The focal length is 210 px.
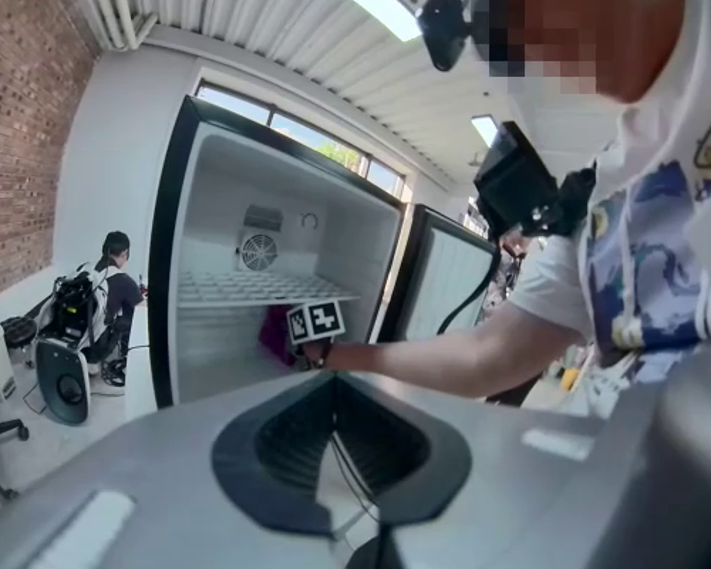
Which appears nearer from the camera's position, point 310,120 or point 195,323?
point 195,323

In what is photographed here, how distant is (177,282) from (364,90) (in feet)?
9.112

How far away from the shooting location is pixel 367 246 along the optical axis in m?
0.443

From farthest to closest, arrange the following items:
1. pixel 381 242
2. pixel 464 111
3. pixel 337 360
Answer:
pixel 464 111
pixel 381 242
pixel 337 360

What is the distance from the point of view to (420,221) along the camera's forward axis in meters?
0.384

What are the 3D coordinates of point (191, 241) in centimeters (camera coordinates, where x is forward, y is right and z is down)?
(32.1, -29.9, -7.7)

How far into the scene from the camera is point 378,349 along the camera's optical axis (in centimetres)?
33.5

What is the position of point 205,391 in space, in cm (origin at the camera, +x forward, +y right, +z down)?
(31.9, -27.0, 20.5)

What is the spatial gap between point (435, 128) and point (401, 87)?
861mm

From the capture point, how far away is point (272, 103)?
1921 millimetres

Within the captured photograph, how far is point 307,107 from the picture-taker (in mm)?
2005

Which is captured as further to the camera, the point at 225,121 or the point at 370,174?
the point at 370,174

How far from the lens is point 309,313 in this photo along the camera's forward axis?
35.1cm

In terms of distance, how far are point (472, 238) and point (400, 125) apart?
2901 mm

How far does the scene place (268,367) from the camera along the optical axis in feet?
1.471

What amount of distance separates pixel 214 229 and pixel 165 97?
93.05 inches

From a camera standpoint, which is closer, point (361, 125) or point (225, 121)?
point (225, 121)

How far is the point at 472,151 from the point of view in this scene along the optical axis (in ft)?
8.669

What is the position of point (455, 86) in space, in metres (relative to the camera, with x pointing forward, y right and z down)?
(1.489, 1.014, -1.849)

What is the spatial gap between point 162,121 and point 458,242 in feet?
8.513

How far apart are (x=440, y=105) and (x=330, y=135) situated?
1.478m

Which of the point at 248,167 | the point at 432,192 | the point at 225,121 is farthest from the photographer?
the point at 432,192

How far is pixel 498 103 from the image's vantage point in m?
1.502
